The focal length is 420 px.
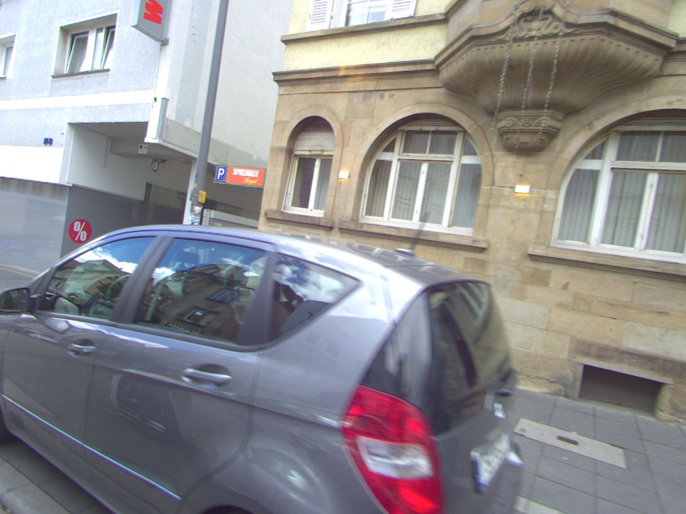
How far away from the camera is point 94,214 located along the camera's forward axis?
40.2 ft

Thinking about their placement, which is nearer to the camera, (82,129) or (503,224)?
(503,224)

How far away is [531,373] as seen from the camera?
18.3 ft

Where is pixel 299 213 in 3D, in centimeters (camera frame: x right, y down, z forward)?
(-82, -79, 797)

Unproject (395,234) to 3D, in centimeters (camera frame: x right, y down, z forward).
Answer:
(82, -34, 663)

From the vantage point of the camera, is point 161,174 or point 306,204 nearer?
point 306,204

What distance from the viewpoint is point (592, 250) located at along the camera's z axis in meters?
5.66

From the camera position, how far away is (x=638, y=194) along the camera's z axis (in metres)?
5.88

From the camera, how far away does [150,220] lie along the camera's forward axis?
14.1 m

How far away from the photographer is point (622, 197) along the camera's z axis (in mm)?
5956

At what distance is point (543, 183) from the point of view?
5.75 metres

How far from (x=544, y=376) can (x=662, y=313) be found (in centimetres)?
149

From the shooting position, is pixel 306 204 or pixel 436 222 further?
pixel 306 204

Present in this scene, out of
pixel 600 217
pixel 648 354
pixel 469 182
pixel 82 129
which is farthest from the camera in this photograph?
pixel 82 129

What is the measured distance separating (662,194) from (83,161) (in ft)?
42.8

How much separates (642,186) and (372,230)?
12.3 ft

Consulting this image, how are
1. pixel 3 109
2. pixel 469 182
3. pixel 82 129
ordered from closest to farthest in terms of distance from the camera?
pixel 469 182 < pixel 82 129 < pixel 3 109

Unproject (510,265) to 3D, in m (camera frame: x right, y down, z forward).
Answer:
(2.30, 0.11, 5.87)

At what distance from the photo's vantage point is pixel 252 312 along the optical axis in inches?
140

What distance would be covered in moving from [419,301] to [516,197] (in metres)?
4.97

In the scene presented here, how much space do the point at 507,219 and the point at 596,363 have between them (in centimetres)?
207

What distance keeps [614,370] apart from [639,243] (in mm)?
1590

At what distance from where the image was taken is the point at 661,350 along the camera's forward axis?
16.5 ft
